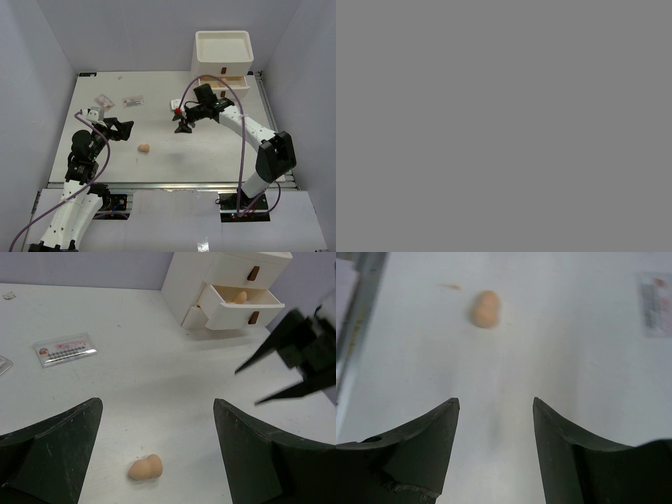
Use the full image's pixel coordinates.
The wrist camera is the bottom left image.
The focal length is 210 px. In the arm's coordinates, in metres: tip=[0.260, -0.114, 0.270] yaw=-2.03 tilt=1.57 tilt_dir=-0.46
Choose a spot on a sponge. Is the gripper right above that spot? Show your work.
Sponge: at (146, 468)
Spot straight below the gripper: (111, 483)
Offset right in the picture ≈ 0.049 m
Offset up in the picture ≈ 0.020 m
Picture right, in the arm's axes = (cos(yaw), sin(yaw)) = (cos(-2.03), sin(-2.03)) = (-0.443, -0.896)
Picture up, in the arm's axes = (-sin(yaw), cos(yaw)) = (0.896, -0.443)
Move = offset right * picture right + offset up * picture up = 0.049 * (-0.443, -0.896) + 0.020 * (0.896, -0.443) = (-0.004, -0.053) m
Goal = tip + move = (0.260, -0.114) + (-0.004, -0.053) = (0.256, -0.167) m
Length of the move = sqrt((-0.004)^2 + (-0.053)^2) = 0.053 m
Lined up (within 0.02 m)? 0.053 >= 0.02, so no
